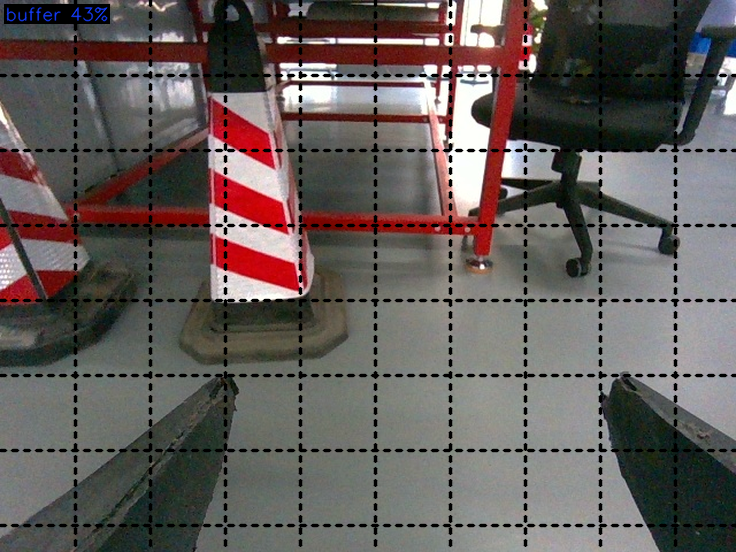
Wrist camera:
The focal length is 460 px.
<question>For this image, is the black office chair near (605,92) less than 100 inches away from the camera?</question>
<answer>yes</answer>
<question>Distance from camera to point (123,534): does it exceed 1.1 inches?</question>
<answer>yes</answer>
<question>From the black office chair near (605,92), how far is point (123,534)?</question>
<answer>64.7 inches</answer>
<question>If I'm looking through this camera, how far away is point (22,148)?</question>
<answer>37.3 inches</answer>
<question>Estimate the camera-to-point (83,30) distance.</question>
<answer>60.5 inches</answer>
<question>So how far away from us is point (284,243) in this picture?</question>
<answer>37.2 inches</answer>
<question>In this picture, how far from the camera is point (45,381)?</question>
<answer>36.2 inches</answer>
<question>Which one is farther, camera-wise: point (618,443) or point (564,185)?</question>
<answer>point (564,185)</answer>
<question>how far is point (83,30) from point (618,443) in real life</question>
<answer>78.0 inches</answer>
